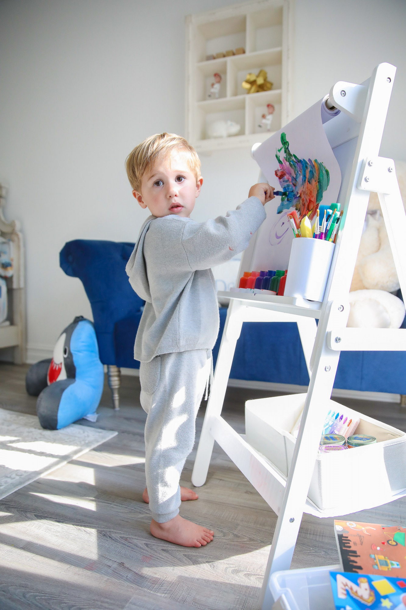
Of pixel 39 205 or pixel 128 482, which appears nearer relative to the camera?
pixel 128 482

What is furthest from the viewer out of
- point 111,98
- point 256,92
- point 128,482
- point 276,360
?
point 111,98

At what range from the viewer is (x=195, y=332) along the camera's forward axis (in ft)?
2.70

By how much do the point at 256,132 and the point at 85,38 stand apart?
1.26 m

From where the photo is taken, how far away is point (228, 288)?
6.47 ft

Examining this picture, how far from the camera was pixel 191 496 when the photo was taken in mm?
1003

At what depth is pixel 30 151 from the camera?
2.56 meters

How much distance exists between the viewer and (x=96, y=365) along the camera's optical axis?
1.64 m

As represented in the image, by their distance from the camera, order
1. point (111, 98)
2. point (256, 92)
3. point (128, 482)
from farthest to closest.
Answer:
point (111, 98)
point (256, 92)
point (128, 482)

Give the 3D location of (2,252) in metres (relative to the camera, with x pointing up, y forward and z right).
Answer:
(0.33, 2.50, -1.23)

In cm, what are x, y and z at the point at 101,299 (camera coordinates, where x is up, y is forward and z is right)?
(2, 165, -41)

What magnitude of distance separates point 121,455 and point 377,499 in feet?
2.57

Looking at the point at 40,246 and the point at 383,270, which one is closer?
the point at 383,270

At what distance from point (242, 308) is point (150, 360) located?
0.90 ft

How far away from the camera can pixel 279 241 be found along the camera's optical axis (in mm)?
903

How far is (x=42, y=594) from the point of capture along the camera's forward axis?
71 centimetres

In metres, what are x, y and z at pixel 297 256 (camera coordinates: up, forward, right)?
(0.08, 0.64, 0.15)

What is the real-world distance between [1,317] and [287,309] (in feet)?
7.19

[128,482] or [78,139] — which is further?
[78,139]

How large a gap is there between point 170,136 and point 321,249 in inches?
17.2

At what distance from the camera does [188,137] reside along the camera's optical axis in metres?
1.99

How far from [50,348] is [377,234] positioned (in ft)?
6.44

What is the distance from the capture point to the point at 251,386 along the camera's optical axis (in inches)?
81.0
